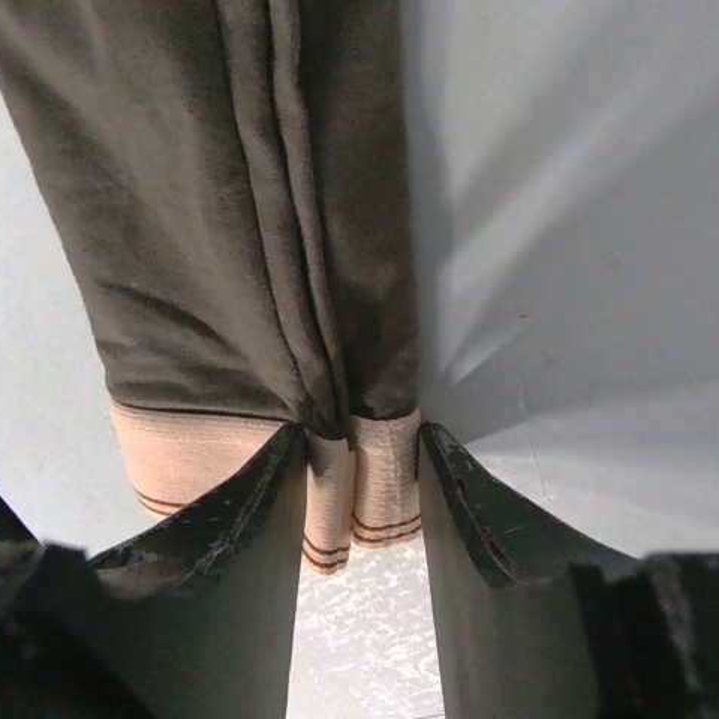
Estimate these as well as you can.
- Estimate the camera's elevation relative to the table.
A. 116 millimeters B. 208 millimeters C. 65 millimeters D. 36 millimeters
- A. 116 millimeters
